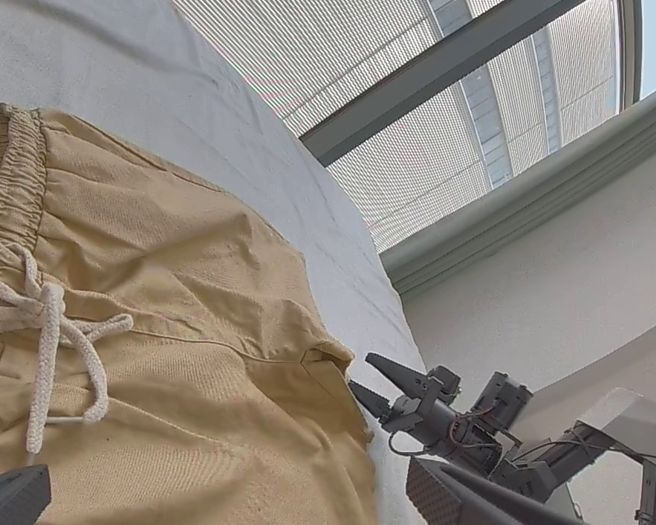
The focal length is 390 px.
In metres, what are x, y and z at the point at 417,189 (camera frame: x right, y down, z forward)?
(0.415, -0.330, 1.779)

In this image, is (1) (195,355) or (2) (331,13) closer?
(1) (195,355)

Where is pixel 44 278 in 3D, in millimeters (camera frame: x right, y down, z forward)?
(-144, 7, 162)

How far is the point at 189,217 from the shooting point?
0.947 ft

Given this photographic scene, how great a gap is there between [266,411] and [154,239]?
161 mm

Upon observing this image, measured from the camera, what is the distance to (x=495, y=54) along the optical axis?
4.221ft

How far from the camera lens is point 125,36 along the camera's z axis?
0.427 meters

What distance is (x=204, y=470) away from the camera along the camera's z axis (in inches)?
8.17

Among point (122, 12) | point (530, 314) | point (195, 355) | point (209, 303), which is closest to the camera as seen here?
point (195, 355)

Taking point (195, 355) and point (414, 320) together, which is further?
point (414, 320)

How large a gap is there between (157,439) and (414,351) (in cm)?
113.8

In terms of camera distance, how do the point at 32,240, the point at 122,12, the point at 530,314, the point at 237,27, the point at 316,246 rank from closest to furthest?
the point at 32,240 → the point at 122,12 → the point at 316,246 → the point at 237,27 → the point at 530,314

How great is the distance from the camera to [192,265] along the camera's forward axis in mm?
298

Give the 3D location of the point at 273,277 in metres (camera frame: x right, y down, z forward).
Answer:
(-0.064, 0.017, 0.454)

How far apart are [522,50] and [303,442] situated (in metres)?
1.664

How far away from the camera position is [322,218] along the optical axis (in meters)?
0.912

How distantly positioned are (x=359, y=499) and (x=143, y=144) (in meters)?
0.431

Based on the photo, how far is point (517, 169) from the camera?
1.838 m

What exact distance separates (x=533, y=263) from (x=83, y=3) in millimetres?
2088

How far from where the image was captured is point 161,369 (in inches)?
7.80

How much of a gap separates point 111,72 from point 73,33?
0.208 feet

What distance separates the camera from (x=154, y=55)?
1.606 ft

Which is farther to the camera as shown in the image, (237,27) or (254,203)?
(237,27)
